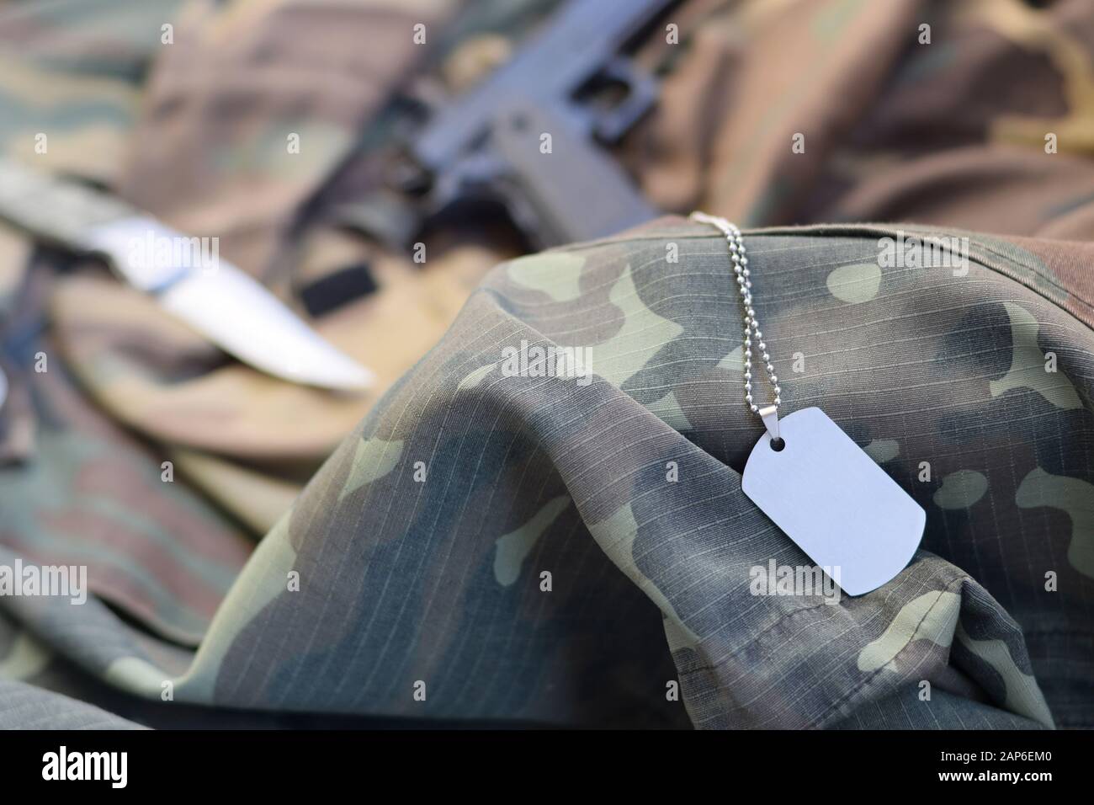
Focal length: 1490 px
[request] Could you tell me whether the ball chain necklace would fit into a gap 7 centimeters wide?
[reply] Yes
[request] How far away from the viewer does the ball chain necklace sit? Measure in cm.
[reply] 41.5 centimeters
